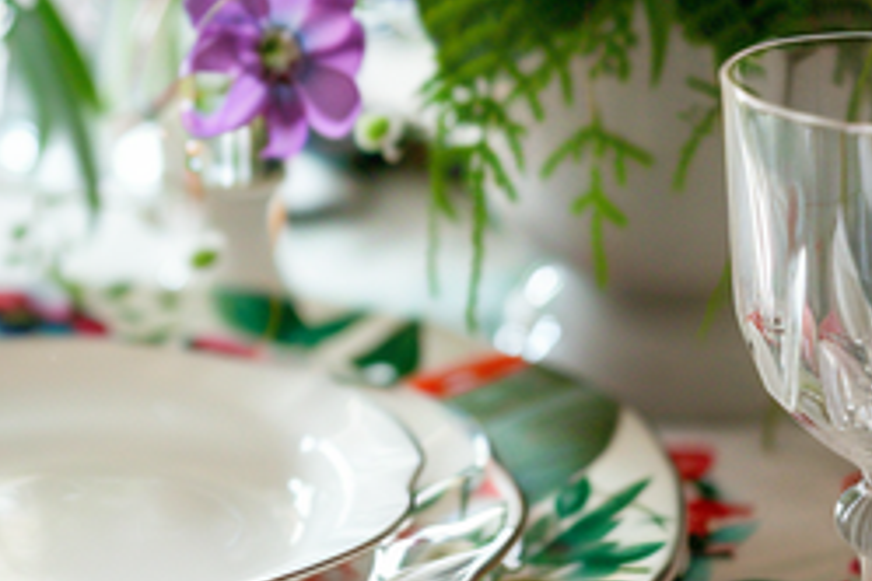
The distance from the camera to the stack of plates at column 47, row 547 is 25.3 inches.
